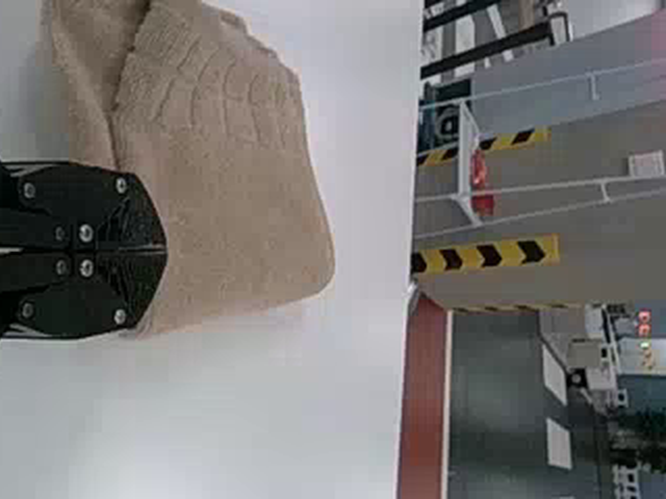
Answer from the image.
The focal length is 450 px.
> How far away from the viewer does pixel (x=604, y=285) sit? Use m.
Roughly 2.307 m.
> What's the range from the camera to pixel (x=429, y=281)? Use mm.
It's roughly 2561 mm from the lens.
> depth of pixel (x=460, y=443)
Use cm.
Pixel (x=460, y=443) sits about 308.6 cm away.
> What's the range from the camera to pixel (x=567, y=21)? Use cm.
Somewhere near 774.0 cm.
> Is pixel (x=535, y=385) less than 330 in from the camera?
yes
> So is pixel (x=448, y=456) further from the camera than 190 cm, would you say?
yes
